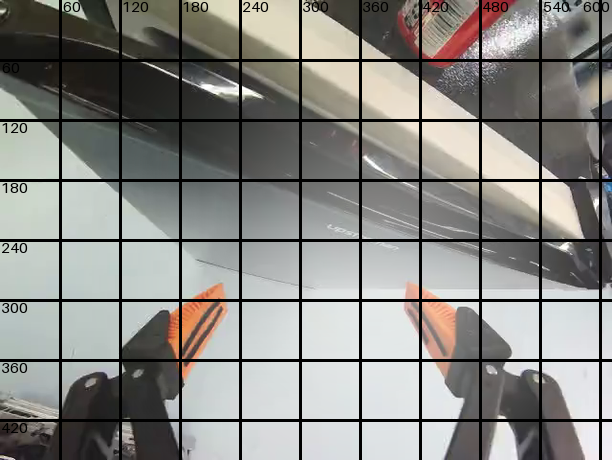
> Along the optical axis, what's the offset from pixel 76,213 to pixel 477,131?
-0.533 metres
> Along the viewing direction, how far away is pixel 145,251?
0.757 metres
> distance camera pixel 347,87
0.139 metres
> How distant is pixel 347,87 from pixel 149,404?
0.189 metres
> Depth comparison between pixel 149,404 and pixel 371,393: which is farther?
pixel 371,393
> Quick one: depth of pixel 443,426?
1.018 metres
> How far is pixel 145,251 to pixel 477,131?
0.913 metres
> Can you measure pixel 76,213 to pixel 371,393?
1.243 metres
